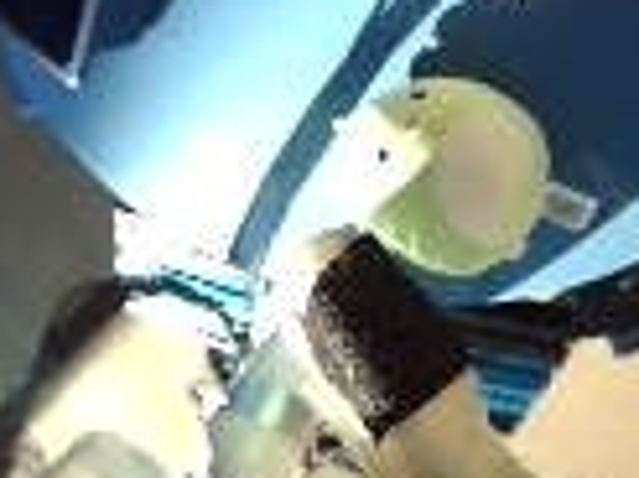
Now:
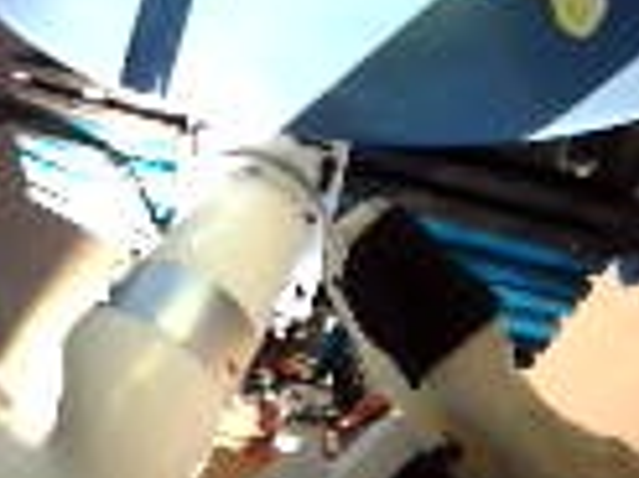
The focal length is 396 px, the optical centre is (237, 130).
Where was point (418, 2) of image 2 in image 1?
hidden
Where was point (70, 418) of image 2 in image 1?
[213, 476]
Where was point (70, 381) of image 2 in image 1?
[211, 456]
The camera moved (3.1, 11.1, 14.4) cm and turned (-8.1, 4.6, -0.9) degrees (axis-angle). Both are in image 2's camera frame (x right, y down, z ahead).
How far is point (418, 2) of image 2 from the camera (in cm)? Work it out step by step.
Same point in image 1: hidden, so can't triangulate
Depth ≈ 19.3 cm
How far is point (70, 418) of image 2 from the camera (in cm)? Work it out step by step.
Same point in image 1: (213, 476)
Lens distortion: too large to triangulate
Depth ≈ 14.6 cm
